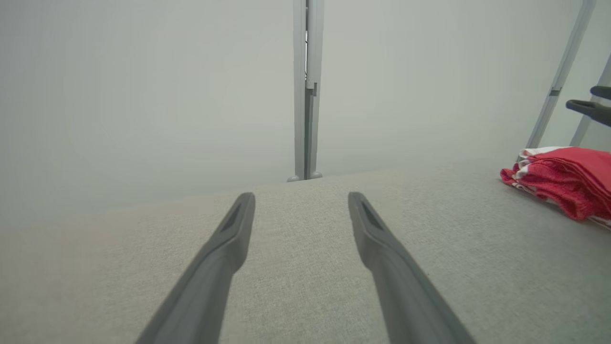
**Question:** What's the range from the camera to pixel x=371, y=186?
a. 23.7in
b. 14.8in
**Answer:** b.

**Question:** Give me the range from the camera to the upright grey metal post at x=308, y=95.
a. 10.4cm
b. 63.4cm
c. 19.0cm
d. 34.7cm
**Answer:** b.

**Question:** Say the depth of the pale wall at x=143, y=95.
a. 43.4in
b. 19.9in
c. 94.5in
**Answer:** b.

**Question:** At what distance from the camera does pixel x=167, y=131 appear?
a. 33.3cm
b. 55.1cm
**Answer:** b.

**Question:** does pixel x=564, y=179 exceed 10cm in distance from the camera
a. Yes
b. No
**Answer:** a.

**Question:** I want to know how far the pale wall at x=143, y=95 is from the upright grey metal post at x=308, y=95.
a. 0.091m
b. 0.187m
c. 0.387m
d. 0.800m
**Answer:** c.

